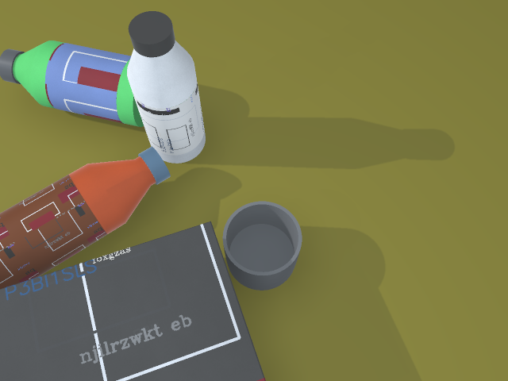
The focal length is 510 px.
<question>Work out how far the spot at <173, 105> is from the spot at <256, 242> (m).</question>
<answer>0.131</answer>
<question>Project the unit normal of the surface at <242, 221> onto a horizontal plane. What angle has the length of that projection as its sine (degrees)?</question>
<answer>89</answer>
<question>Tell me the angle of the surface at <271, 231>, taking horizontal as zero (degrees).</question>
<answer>0</answer>
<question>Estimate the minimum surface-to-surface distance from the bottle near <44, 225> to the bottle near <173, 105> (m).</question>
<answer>0.007</answer>
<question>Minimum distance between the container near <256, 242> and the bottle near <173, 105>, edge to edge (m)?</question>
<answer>0.082</answer>
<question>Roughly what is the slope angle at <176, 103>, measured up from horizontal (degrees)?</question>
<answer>89</answer>
